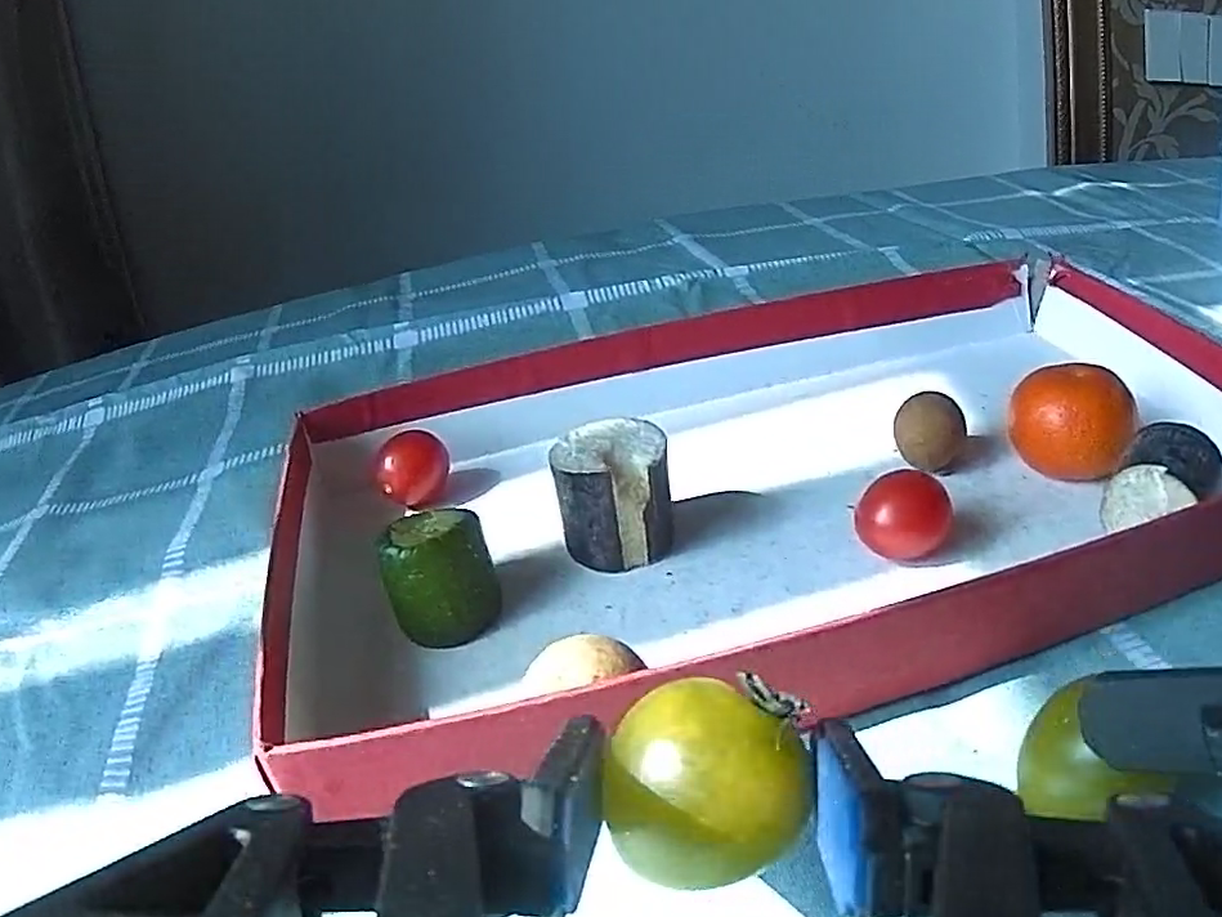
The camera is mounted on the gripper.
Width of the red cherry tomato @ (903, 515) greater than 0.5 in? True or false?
True.
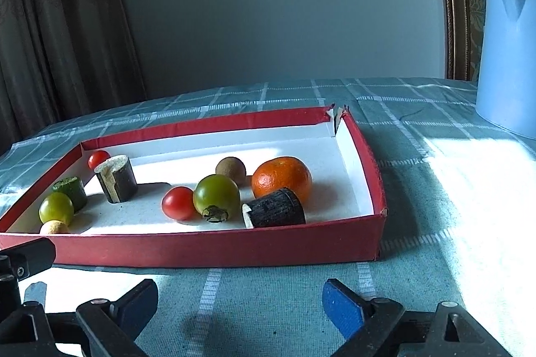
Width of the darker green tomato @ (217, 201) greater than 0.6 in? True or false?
True.
